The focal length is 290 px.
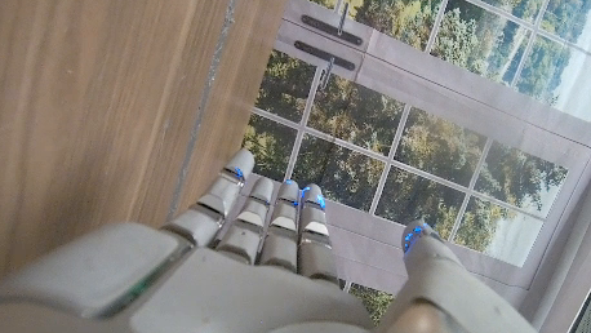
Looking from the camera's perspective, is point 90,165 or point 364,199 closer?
point 90,165

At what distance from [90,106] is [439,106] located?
1.930ft

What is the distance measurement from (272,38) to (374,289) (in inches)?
21.10

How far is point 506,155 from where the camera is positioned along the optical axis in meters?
0.589

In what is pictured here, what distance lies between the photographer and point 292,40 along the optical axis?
23.44 inches

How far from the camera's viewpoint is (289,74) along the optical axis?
600 mm

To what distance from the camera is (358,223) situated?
0.621 m

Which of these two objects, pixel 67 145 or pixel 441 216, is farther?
pixel 441 216

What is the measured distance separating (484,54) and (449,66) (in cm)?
7.5

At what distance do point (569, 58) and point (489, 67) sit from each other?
17.0 cm

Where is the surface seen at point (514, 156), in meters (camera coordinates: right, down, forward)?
(0.483, -0.020, 0.587)

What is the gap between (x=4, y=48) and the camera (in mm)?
136

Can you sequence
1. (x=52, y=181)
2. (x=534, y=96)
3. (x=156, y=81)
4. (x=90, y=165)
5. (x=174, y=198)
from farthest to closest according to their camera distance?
(x=534, y=96)
(x=174, y=198)
(x=156, y=81)
(x=90, y=165)
(x=52, y=181)

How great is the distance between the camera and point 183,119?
31.5 centimetres

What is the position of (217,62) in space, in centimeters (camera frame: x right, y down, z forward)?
(-8.4, -10.6, 35.0)

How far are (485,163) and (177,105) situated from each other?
610mm

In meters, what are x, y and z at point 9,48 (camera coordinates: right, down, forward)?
(-0.114, -0.043, 0.138)

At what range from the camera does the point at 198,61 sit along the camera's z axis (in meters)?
0.303

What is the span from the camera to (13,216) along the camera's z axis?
0.161 meters

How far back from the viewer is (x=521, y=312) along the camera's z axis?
62.0 centimetres

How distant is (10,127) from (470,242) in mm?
728

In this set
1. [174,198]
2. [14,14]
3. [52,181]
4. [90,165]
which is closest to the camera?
[14,14]

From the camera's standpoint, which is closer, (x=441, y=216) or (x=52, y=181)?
(x=52, y=181)
